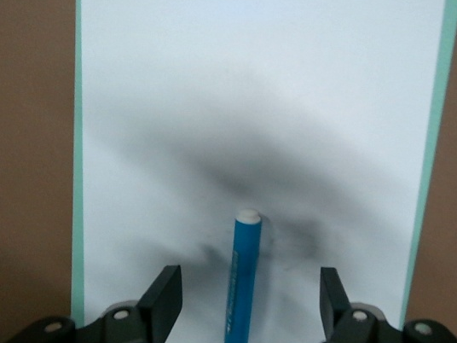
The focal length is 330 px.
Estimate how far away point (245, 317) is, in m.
0.205
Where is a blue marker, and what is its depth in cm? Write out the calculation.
Location: (249, 221)
Opposite edges: (228, 286), (252, 288)
Span in the image = √((252 - 228)² + (288 - 286)²) = 24 px
True span ≈ 1.5 cm
Depth = focal length × true span / span in the image = 330 × 1.5 / 24 = 20.6 cm
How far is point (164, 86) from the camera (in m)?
0.197
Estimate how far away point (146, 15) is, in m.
0.192
